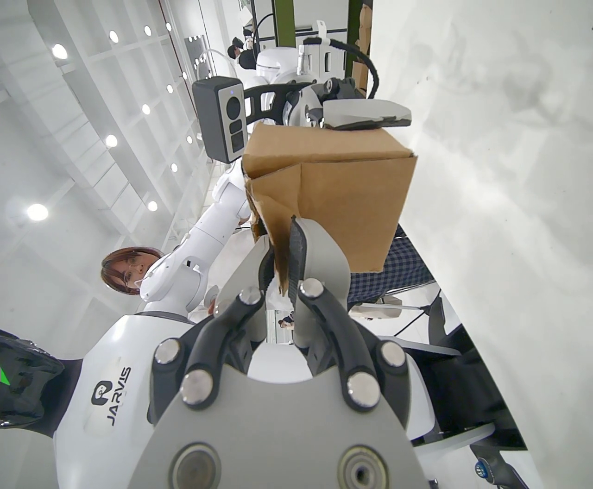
Camera distance of pixel [107, 22]? Use centimeters. Roughly is fine. Digits only.
Answer:
383
What's the camera depth reading for the carton at [343, 199]? Use centimeters. Roughly is fine. Digits only.
Answer:
13
Which sits in front relative to the camera, pixel [320, 243] or pixel [204, 243]?
Answer:
pixel [320, 243]
In this picture, how far from the camera is pixel [321, 99]? Use centimeters. Roughly is fine. Digits only.
Answer:
19
Does pixel [494, 367] sit beyond the 60 cm mark from the camera? Answer yes or no.
Answer:
No
Does the camera see pixel [260, 206] at a greater distance than pixel [177, 359]? Answer yes or no.
Answer:
Yes
